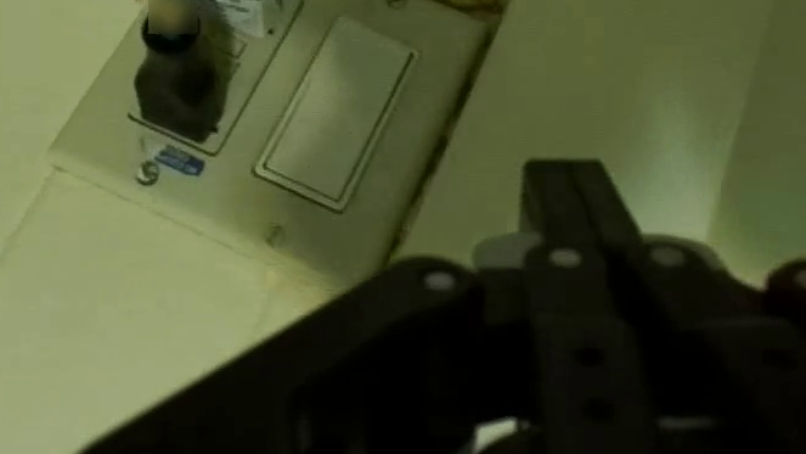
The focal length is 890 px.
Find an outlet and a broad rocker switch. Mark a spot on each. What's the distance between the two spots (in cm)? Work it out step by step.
Outlet: pixel (247, 76), depth ≈ 30.2 cm
Broad rocker switch: pixel (338, 113), depth ≈ 30.0 cm
Difference across the image ≈ 3.4 cm
Depth difference = 30.2 − 30.0 = 0.2 cm
Total distance = √(difference across the image² + depth difference²) = √(3.4² + 0.2²) = 3.4 cm
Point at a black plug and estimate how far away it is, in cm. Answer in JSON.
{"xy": [182, 94], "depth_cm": 26.8}
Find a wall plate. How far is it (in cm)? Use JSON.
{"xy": [403, 161], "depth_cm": 29.6}
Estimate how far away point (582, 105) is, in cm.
30.4
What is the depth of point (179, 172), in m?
0.29
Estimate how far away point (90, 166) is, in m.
0.29
